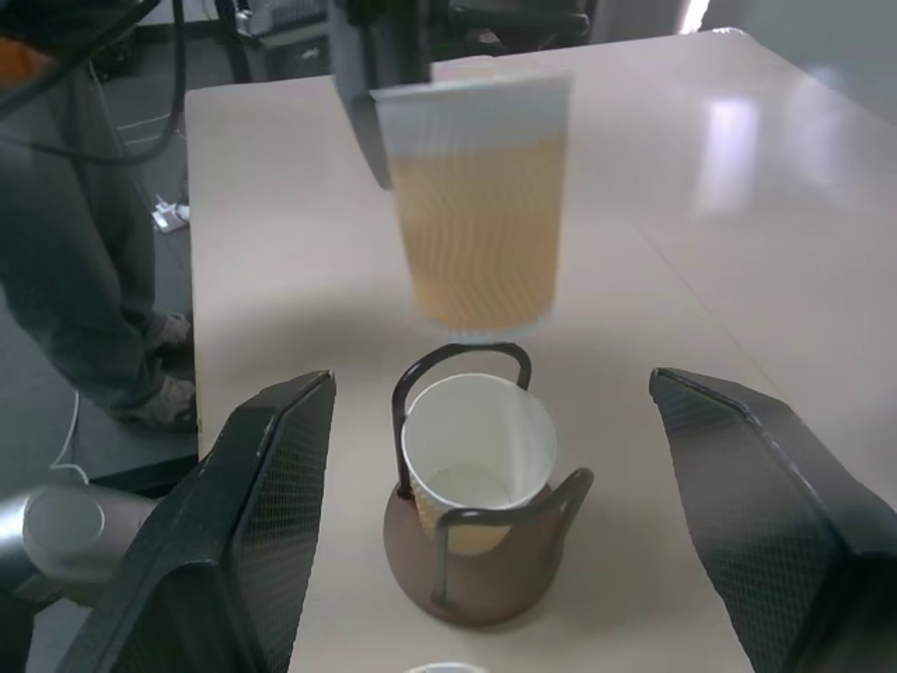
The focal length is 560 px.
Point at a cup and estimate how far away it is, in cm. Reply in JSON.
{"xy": [474, 147], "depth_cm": 17.1}
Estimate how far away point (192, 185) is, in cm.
54.1
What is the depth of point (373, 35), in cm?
18.0
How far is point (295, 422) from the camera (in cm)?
7.9
